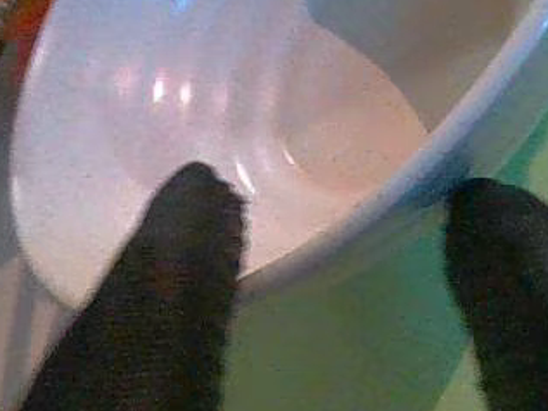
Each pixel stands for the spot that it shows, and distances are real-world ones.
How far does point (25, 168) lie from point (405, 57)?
0.096 metres

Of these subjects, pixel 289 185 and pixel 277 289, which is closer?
pixel 277 289

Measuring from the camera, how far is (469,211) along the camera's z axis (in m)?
0.088

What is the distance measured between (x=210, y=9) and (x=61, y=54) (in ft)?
0.139

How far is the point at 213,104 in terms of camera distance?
0.623ft

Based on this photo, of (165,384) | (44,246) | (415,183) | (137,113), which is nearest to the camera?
(165,384)

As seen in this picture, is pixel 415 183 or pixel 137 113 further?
pixel 137 113

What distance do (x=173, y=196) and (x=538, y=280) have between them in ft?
0.154

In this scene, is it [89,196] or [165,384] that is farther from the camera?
[89,196]

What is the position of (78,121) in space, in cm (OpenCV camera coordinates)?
(-5.1, -2.2, 18.3)

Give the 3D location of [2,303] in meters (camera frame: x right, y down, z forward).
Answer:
(-0.123, 0.044, 0.322)

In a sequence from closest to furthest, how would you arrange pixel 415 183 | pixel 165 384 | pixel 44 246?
pixel 165 384, pixel 415 183, pixel 44 246

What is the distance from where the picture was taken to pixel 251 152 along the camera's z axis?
7.16 inches

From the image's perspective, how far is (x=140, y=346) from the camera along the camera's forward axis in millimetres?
66

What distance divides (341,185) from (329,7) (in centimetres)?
5.4

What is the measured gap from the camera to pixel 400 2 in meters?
0.168

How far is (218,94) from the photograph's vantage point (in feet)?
0.625

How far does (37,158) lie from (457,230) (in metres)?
0.118

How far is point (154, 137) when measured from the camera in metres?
0.186

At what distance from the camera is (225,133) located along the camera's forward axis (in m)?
0.186

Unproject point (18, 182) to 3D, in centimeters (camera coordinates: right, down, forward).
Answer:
(-6.1, -0.6, 16.9)

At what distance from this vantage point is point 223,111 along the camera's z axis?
0.621ft

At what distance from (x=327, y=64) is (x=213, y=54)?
0.033m
